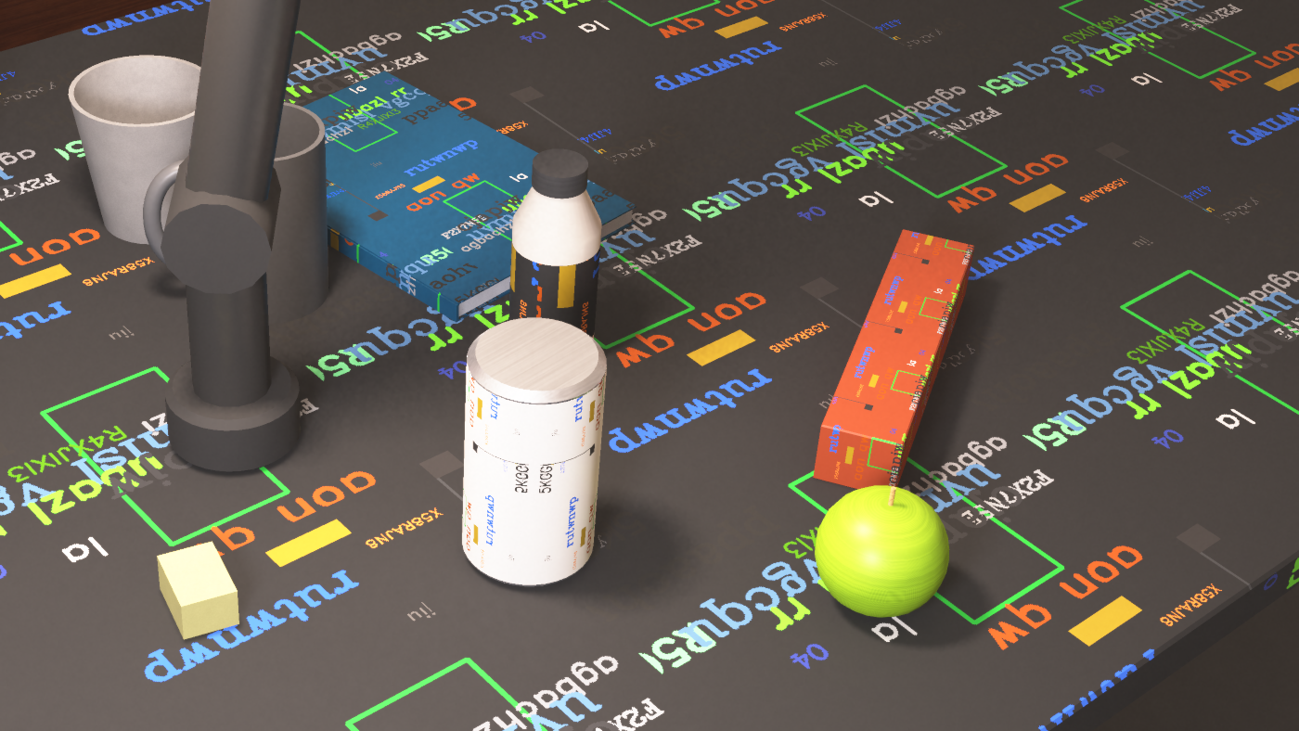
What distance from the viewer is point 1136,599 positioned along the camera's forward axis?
1.06m

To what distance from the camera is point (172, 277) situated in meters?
1.22

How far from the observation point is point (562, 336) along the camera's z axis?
3.269 ft

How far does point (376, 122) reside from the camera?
4.449 ft

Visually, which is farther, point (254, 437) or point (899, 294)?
point (899, 294)

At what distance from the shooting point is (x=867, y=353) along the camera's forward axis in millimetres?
1149

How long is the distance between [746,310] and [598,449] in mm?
255

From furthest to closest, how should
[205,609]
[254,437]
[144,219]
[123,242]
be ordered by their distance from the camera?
[123,242]
[144,219]
[254,437]
[205,609]

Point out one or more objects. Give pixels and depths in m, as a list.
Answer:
- can (532,450): 0.977 m
- cup (134,147): 1.196 m

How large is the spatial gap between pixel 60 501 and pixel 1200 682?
4.265ft

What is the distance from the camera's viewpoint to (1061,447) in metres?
1.15

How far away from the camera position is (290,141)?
119.3 cm

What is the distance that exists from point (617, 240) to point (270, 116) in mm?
347

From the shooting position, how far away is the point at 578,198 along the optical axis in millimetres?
1123

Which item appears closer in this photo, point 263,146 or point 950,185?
point 263,146

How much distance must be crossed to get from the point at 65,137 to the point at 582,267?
0.40m

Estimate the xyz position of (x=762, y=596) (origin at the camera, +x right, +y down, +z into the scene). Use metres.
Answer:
(0.056, 0.115, 1.040)

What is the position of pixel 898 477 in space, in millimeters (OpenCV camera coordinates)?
(132, 59, 1108)
